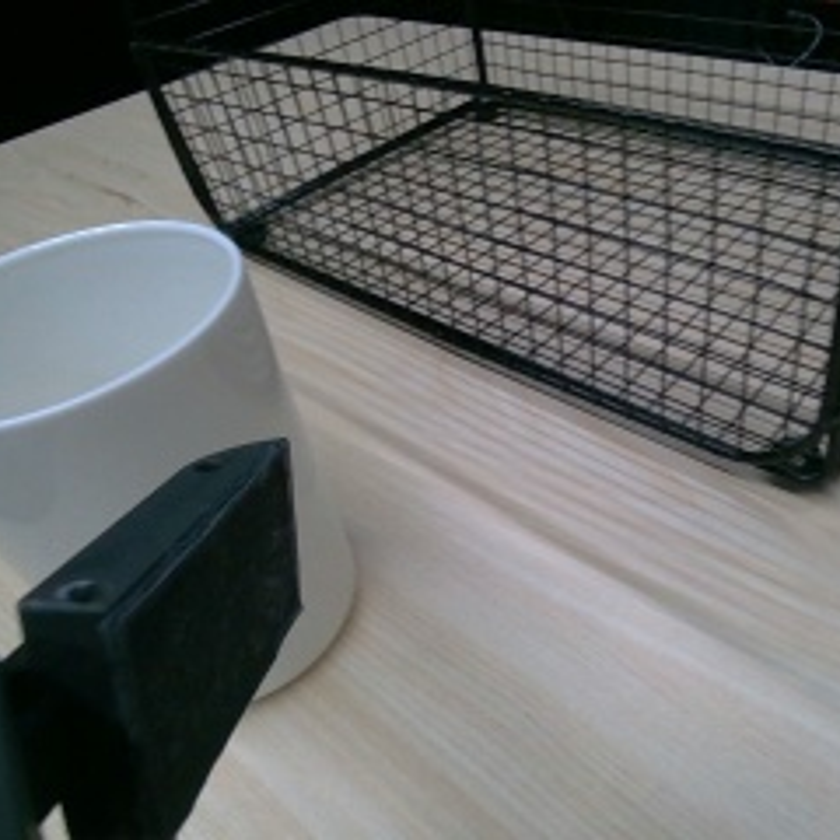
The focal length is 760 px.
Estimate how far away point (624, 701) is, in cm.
18.4
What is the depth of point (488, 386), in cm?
28.1
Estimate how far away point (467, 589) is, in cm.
21.4
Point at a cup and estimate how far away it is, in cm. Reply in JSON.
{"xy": [75, 369], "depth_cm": 18.5}
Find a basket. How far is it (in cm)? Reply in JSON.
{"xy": [481, 141], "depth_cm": 44.7}
